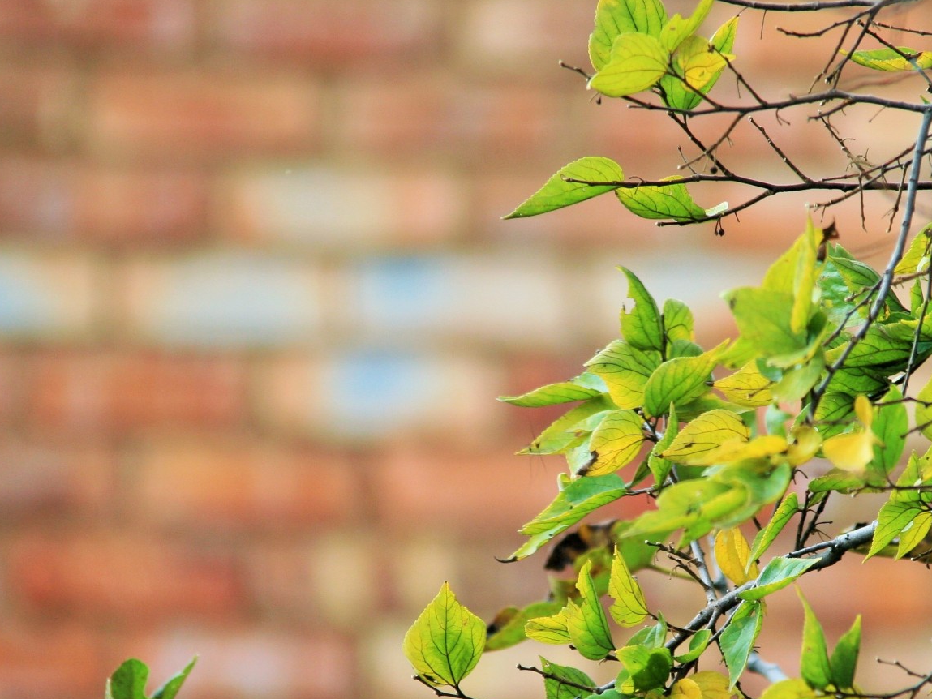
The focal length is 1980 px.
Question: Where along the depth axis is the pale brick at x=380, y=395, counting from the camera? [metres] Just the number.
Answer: 1.97

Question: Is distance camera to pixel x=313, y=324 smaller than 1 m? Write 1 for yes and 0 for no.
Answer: 0

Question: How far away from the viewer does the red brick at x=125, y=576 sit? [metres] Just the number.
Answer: 1.94

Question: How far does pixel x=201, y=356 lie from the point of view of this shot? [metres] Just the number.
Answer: 1.96

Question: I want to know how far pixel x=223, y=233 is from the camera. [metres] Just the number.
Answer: 1.97

